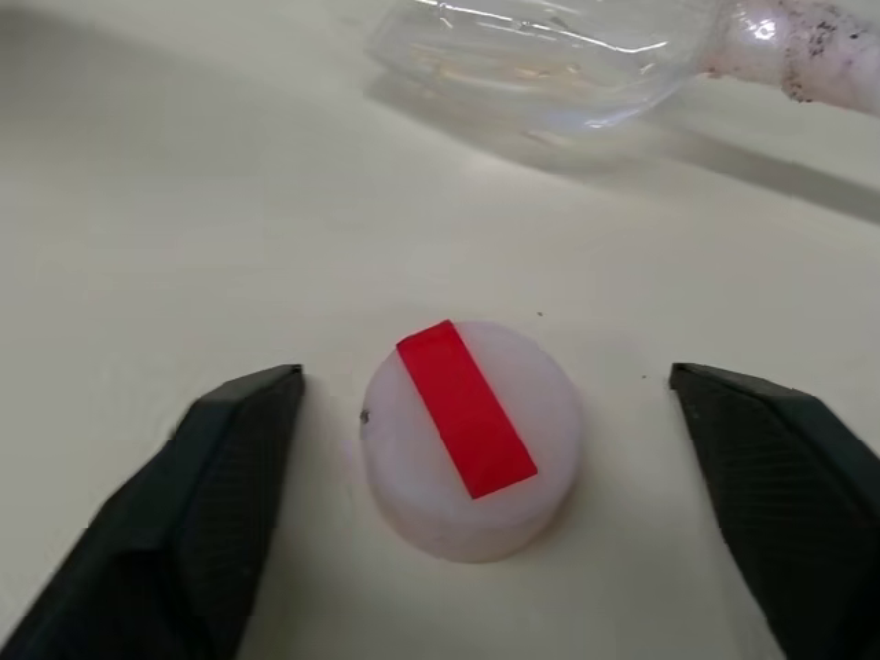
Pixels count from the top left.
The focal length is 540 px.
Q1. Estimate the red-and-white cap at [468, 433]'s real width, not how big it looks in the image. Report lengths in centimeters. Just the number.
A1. 3.5

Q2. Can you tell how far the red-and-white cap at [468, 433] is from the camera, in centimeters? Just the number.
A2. 8.0

